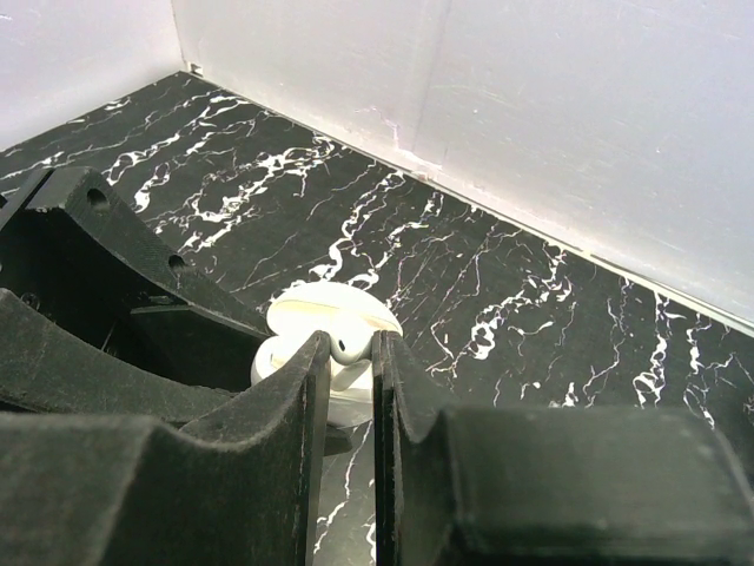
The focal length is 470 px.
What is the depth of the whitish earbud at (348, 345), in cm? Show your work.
True size ≈ 1.7 cm
Edges: (346, 364), (354, 314)
Apparent size = √((354 - 346)² + (364 - 314)²) = 51 px
Distance = focal length · true size / apparent size = 470 · 1.7 / 51 = 15.7 cm
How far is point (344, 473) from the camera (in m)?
0.345
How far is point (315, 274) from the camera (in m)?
0.467
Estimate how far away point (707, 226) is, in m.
0.488
